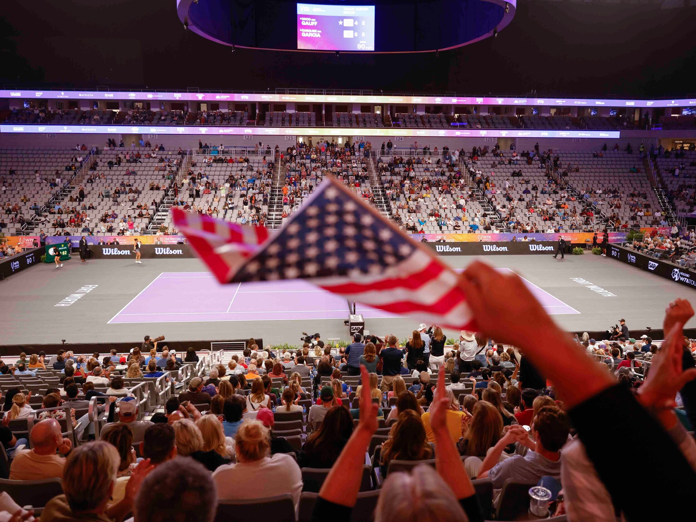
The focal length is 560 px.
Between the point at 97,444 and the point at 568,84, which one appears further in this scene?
the point at 568,84

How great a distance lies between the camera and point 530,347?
133 centimetres

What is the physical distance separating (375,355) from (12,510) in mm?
10145

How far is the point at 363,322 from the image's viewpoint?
68.8ft

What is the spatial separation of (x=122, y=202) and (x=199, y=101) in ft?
44.8

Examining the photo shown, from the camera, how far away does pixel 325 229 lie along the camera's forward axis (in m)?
2.03

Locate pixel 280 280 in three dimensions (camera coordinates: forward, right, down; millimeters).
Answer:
(2033, -245, 70)

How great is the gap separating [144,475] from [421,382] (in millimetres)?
7799

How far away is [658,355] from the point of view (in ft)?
7.12

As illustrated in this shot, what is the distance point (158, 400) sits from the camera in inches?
479

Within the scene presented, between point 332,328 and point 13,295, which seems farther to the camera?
point 13,295

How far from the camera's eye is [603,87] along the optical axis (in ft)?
181

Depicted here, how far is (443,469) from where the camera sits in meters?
2.31

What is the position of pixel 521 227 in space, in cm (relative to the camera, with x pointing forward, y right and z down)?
(3895, 1219, -233)

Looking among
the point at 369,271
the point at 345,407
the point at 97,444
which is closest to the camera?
the point at 369,271

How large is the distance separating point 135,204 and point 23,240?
761 cm

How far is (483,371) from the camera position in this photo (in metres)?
12.3

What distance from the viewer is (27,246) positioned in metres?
35.8

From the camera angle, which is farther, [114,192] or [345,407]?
[114,192]

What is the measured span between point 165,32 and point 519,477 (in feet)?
181

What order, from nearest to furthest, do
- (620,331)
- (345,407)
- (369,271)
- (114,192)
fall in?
(369,271) → (345,407) → (620,331) → (114,192)

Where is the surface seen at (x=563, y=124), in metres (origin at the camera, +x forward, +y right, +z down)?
(52.26, 20.28, -12.87)

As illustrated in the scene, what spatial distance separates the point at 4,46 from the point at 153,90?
46.6 feet
